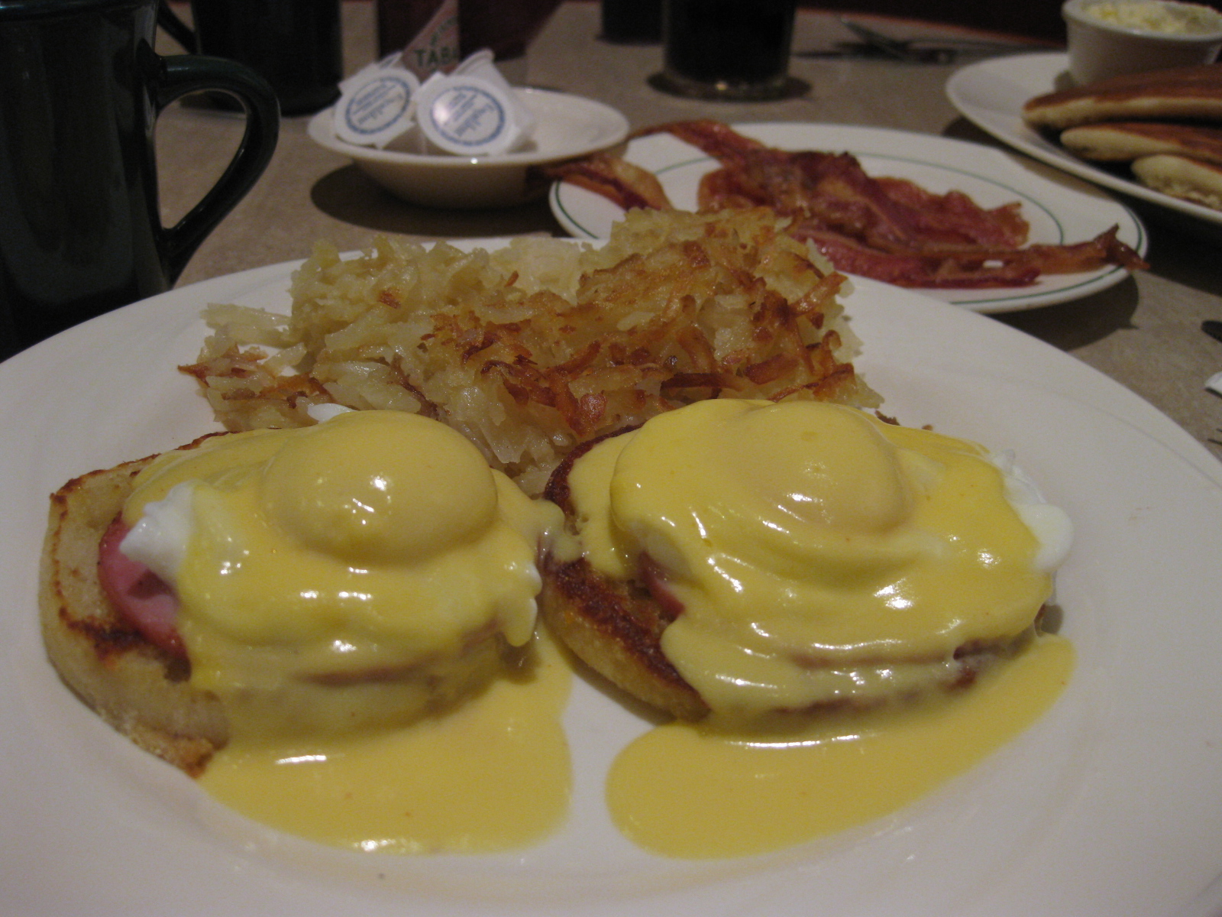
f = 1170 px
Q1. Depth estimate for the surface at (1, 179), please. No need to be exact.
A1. About 24 centimetres.

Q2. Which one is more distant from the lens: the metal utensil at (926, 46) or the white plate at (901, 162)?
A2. The metal utensil.

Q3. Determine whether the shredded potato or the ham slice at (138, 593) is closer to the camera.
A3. The ham slice.

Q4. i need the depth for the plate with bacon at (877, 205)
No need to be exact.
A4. About 35 centimetres.

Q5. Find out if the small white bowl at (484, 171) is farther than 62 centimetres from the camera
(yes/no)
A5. No.

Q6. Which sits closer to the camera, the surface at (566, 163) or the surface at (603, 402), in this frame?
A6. The surface at (603, 402).

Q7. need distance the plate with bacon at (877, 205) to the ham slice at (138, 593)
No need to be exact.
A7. About 24 centimetres.

